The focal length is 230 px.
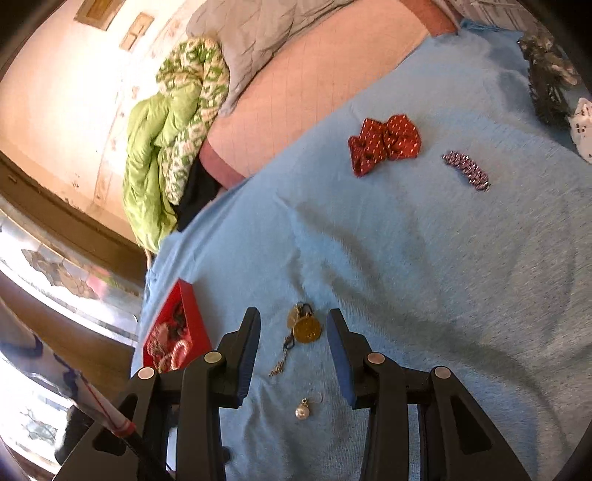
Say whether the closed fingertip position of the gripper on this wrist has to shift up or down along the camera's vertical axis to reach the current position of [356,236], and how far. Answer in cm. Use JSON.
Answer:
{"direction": "up", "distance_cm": 5.4}

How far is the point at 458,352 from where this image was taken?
0.338 ft

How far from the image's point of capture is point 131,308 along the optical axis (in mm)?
1014

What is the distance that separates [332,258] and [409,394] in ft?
0.561

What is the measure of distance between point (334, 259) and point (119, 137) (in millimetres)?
1098

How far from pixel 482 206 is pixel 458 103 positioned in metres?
0.160

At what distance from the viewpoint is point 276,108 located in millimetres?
452

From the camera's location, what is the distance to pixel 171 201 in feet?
2.349

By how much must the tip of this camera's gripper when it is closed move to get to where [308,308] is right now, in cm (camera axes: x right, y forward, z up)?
(1.5, 8.8, -1.6)

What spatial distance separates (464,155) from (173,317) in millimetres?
582

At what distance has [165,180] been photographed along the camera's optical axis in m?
0.667

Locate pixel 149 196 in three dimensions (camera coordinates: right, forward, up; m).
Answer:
(-0.501, 0.665, 0.204)

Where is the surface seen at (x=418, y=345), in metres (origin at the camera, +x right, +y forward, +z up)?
(0.085, 0.126, -0.061)

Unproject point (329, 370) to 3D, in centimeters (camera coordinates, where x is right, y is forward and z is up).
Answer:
(3.1, 16.7, -9.5)

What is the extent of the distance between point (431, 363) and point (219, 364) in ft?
0.413

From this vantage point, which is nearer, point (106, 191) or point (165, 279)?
point (165, 279)

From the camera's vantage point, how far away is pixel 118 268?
1033 millimetres

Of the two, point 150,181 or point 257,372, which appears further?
point 150,181

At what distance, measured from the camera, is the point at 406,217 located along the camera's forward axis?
0.599 feet

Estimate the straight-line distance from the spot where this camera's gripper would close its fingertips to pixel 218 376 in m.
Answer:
0.065

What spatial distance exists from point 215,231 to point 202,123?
30.3cm

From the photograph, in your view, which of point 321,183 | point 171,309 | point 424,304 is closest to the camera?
point 424,304

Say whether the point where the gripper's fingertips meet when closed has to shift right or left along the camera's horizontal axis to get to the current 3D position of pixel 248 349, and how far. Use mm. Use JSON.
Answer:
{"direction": "left", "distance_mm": 20}

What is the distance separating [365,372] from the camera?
0.073 metres

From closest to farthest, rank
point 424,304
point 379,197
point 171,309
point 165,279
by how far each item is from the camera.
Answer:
1. point 424,304
2. point 379,197
3. point 171,309
4. point 165,279

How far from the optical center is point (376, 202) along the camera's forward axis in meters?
0.217

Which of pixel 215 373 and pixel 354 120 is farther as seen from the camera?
pixel 354 120
